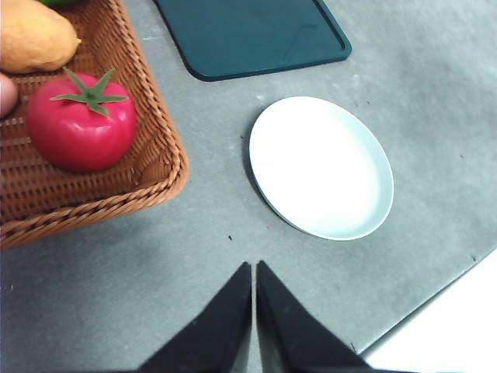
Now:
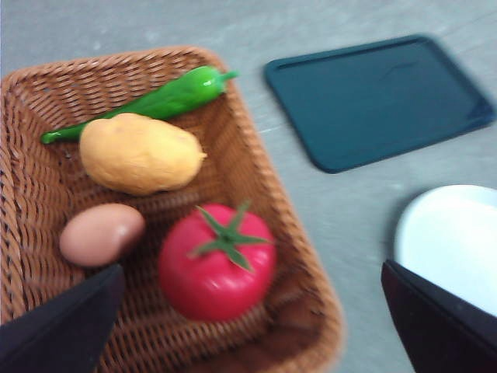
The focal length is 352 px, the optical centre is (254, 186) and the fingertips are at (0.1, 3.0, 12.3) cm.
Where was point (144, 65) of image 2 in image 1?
out of view
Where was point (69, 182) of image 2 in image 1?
out of view
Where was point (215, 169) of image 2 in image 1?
[93, 62]
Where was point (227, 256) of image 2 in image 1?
[88, 106]
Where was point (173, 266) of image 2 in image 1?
[38, 109]
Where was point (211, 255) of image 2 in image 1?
[74, 104]
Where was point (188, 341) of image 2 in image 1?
[58, 192]
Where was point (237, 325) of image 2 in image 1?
[105, 183]
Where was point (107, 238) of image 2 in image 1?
out of view
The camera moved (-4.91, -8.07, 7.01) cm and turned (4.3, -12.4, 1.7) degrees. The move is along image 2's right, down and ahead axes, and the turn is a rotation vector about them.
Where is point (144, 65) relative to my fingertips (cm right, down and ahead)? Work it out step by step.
Same point in image 1: out of view, so can't triangulate
Depth by eye ≈ 32.8 cm
Right of the camera = (x - centre x) · depth / focal length = (144 - 254) · 32.8 / 352 = -10.2 cm
Down from the camera = (y - centre y) · depth / focal length = (65 - 186) · 32.8 / 352 = -11.3 cm
Offset = (right, down, depth) - fingertips = (-10.2, -11.3, 32.8) - (0.1, 3.0, 12.3) = (-10.3, -14.3, 20.5) cm
If I closed now, would that point be between the fingertips? no
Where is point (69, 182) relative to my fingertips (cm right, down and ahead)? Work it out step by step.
Same point in image 1: out of view, so can't triangulate
Depth by eye ≈ 30.7 cm
Right of the camera = (x - centre x) · depth / focal length = (69 - 254) · 30.7 / 352 = -16.1 cm
Down from the camera = (y - centre y) · depth / focal length = (182 - 186) · 30.7 / 352 = -0.3 cm
Offset = (right, down, depth) - fingertips = (-16.1, -0.3, 30.7) - (0.1, 3.0, 12.3) = (-16.2, -3.3, 18.4) cm
If I closed now, would that point be between the fingertips? no
